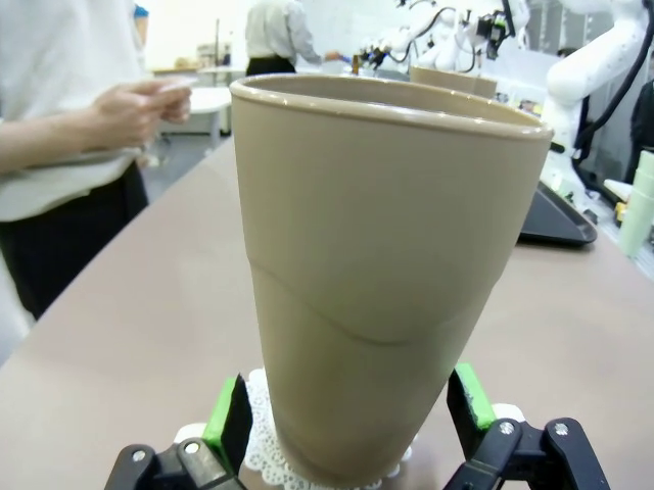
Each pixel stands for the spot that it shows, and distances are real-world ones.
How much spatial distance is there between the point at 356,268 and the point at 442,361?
0.157 feet

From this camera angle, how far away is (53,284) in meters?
0.460

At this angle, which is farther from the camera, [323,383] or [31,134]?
[31,134]

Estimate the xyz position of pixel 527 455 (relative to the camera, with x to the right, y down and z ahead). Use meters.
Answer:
(0.054, 0.054, 0.078)

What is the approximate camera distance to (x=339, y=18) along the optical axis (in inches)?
174.62

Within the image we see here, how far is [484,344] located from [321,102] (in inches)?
8.89

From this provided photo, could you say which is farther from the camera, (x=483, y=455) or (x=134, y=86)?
(x=134, y=86)

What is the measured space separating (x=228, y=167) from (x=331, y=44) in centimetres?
497.4

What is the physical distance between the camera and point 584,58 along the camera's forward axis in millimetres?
662

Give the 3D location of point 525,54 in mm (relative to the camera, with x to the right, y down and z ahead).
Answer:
(1291, -1269, 1932)

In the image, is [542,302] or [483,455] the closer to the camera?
[483,455]

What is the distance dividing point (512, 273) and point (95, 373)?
0.345 metres

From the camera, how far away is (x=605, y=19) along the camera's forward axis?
260.9cm

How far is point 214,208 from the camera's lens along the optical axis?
0.393 metres

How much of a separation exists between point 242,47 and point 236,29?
23.3 centimetres

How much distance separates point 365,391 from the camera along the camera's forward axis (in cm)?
10.0

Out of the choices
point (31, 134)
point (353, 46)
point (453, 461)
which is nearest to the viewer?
point (453, 461)

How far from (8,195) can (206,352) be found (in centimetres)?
41.0

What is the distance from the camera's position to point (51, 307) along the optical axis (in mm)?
231

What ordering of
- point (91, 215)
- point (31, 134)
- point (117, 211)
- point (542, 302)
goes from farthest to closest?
1. point (117, 211)
2. point (91, 215)
3. point (31, 134)
4. point (542, 302)

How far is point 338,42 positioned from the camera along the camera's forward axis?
4.627 metres

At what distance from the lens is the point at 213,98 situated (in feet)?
4.148

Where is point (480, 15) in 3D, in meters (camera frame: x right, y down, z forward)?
(0.426, -0.647, 0.820)
